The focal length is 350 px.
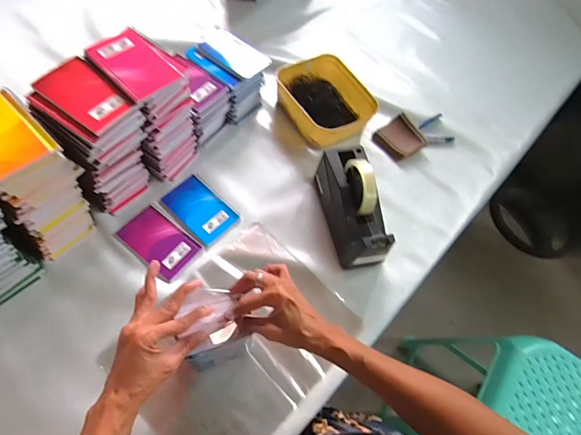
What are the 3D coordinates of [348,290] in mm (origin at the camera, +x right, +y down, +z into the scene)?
(99, 127, 613)

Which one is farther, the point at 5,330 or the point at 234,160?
the point at 234,160

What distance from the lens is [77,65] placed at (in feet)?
1.575

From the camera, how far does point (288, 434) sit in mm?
491

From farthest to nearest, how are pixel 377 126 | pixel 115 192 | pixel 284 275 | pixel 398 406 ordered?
pixel 377 126
pixel 115 192
pixel 284 275
pixel 398 406

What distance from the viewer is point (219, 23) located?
0.928 m

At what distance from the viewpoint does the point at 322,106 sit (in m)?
0.757

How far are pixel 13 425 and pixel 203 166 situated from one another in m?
0.493

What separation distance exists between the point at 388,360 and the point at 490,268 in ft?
5.223

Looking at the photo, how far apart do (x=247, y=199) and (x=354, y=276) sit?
0.794ft

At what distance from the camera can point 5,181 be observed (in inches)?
15.23

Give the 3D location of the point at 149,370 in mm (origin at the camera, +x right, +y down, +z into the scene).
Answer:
(-147, 159, 350)

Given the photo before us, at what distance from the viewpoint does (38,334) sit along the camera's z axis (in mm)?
502

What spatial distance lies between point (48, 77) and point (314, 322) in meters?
0.490

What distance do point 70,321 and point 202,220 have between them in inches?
10.29

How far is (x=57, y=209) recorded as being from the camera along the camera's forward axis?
0.506 meters

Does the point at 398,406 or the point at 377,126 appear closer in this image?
the point at 398,406

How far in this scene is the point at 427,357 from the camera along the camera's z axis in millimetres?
1402

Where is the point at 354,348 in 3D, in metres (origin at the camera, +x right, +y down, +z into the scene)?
(0.069, 0.146, 0.393)

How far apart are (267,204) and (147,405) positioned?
0.379 meters

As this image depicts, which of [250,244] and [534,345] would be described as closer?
[250,244]

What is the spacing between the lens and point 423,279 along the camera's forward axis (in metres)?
0.639

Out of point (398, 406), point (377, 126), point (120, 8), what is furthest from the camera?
point (120, 8)
